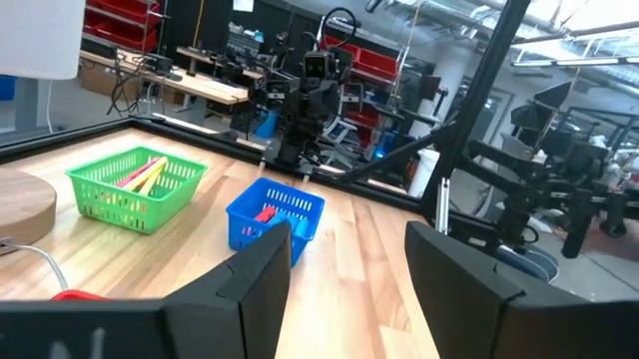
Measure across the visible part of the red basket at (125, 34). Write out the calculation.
Physical span ≈ 89.4 cm
Edges: (96, 30), (157, 41)
Span in the image = √((157 − 96)² + (41 − 30)²) = 62 px
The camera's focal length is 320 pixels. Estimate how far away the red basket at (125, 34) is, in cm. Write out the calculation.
Depth = focal length × physical span ÷ span in the image = 320 × 89.4 ÷ 62 = 461.4 cm
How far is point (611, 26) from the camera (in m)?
3.767
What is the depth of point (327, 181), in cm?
79.3
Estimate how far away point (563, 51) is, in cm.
420.8
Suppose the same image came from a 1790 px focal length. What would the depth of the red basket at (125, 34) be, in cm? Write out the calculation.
Depth = focal length × physical span ÷ span in the image = 1790 × 89.4 ÷ 62 = 2581.1 cm
